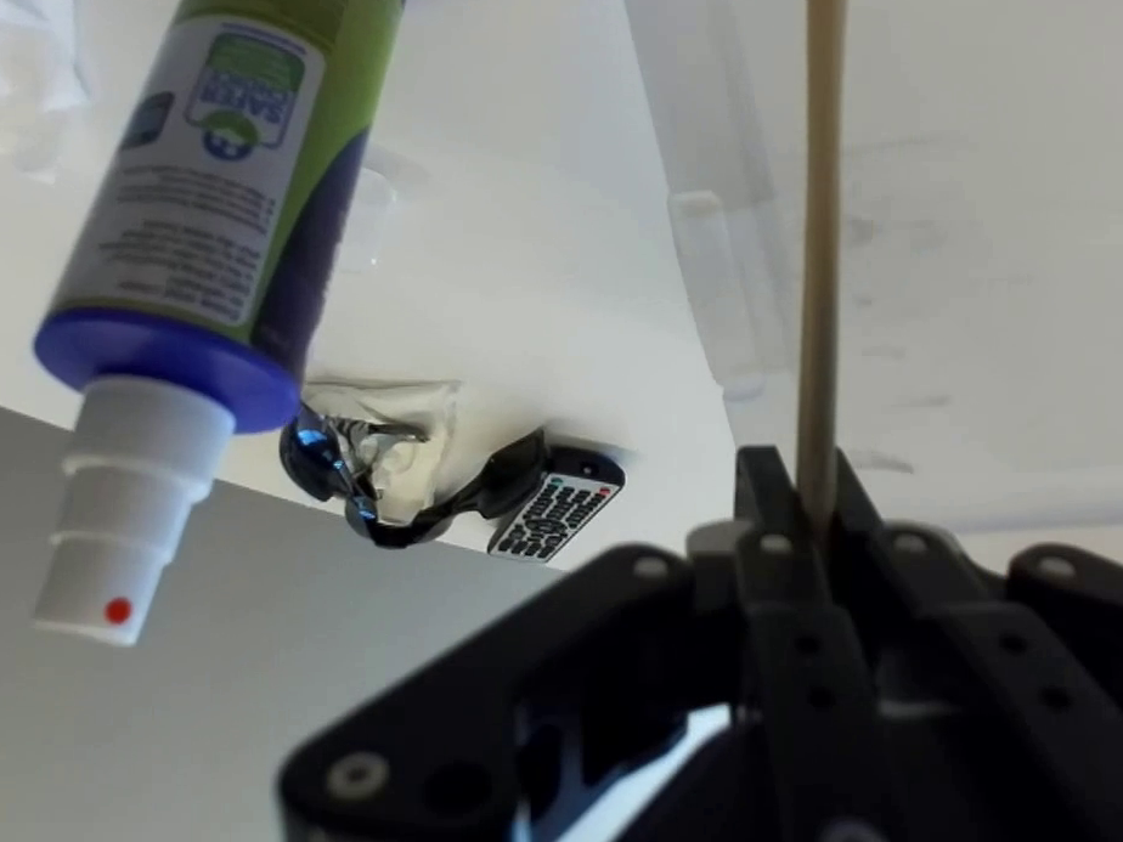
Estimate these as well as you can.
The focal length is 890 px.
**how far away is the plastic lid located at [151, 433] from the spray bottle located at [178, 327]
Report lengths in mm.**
21 millimetres

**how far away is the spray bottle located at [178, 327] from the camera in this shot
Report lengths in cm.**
The camera is 17 centimetres from the spray bottle located at [178, 327].

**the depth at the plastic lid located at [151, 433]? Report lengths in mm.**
Depth: 171 millimetres.

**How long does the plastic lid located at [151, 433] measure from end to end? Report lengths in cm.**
I'd guess 5 centimetres.

